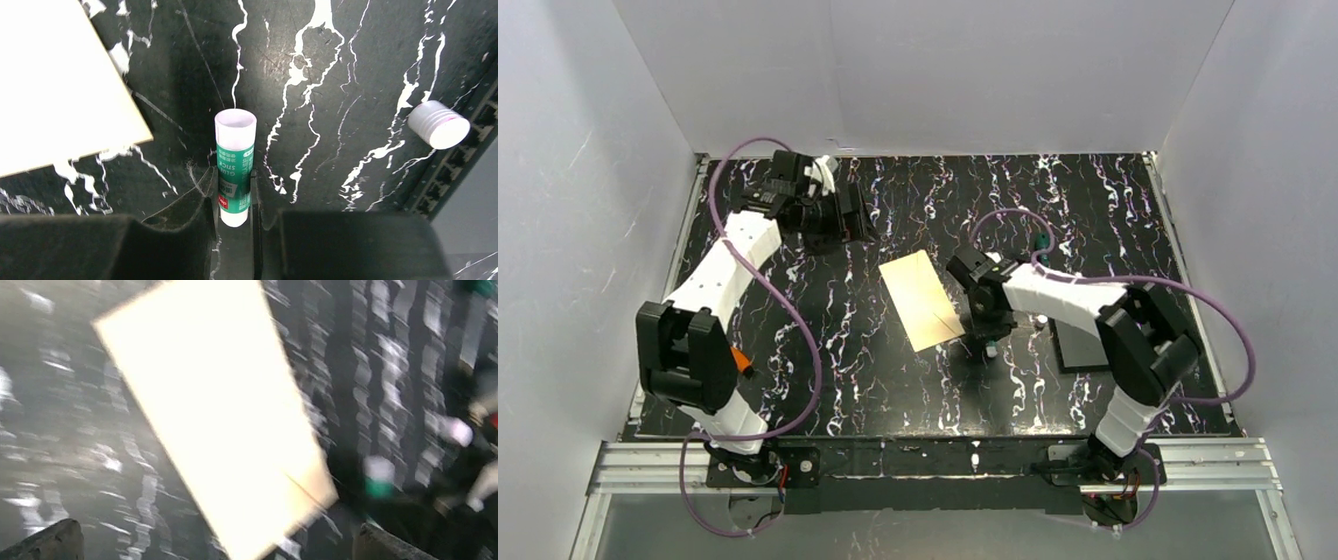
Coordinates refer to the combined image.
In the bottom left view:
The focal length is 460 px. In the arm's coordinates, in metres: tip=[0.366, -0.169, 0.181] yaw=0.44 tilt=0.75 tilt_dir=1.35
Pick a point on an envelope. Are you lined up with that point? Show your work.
Envelope: pixel (217, 435)
Where the gripper would land if lowered vertically: (88, 430)
Gap right in the image ≈ 0.091 m
Gap up in the image ≈ -0.014 m
Image right, in the arm's axes = (cos(yaw), sin(yaw)) = (cos(0.44), sin(0.44)) = (0.905, 0.426)
Image up, in the arm's axes = (-sin(yaw), cos(yaw)) = (-0.426, 0.905)
Move = gap right × image right + gap up × image up = 0.091 × (0.905, 0.426) + (-0.014) × (-0.426, 0.905) = (0.088, 0.026) m
Target = tip + move = (0.366, -0.169) + (0.088, 0.026) = (0.454, -0.143) m
Length of the move = √(0.088² + 0.026²) = 0.092 m
Lined up (within 0.02 m)? 0.092 ≥ 0.02, so no
